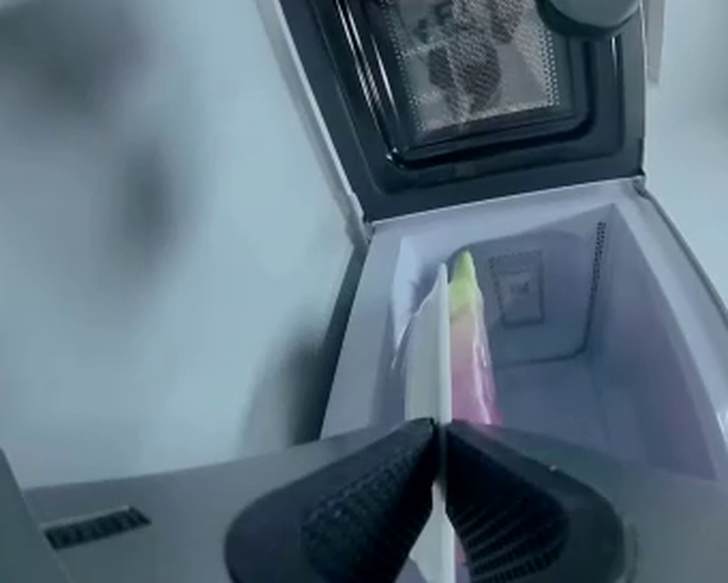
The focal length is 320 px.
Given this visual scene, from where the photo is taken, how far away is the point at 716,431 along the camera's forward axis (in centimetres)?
8.9

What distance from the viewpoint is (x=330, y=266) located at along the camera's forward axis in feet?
0.86

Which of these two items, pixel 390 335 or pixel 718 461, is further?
pixel 390 335

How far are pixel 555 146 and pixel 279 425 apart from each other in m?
0.26

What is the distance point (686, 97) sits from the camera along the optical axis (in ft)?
4.32

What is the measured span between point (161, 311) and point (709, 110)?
2928 millimetres

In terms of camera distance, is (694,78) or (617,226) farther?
(694,78)

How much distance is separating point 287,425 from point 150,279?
0.11m

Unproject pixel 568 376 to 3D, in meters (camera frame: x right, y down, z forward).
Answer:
(0.265, 0.119, 0.369)

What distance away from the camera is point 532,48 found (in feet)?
0.54

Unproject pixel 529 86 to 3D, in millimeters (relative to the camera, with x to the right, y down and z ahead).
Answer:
(112, -147, 183)

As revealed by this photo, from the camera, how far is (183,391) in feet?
0.46

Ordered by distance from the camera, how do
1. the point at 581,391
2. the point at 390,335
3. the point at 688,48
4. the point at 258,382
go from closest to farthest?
the point at 258,382
the point at 390,335
the point at 581,391
the point at 688,48

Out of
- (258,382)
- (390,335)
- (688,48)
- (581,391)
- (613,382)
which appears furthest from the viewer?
(688,48)

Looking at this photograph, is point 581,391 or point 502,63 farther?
point 581,391

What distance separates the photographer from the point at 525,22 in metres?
0.15

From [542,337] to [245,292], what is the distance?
0.36m

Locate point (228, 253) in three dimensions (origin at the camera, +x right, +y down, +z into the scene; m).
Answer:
(-0.073, -0.019, 0.173)

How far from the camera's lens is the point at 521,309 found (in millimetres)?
363

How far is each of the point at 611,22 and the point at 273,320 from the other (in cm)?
20.5

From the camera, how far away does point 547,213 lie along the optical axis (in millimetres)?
223

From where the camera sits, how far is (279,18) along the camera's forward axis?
192 mm

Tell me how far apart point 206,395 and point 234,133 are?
0.14 metres
